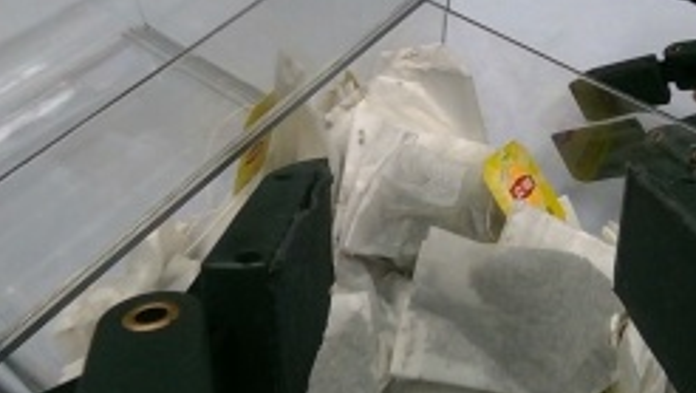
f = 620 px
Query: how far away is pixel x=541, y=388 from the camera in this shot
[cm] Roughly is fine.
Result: Roughly 15 cm.
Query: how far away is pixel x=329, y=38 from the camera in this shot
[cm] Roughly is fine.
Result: Roughly 20 cm.
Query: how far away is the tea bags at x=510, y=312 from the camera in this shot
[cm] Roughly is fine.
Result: Roughly 15 cm.
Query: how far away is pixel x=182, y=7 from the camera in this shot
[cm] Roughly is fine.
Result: Roughly 31 cm.
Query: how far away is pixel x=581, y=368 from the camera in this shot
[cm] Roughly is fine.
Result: Roughly 15 cm.
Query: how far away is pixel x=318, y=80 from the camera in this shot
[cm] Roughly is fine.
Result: Roughly 16 cm.
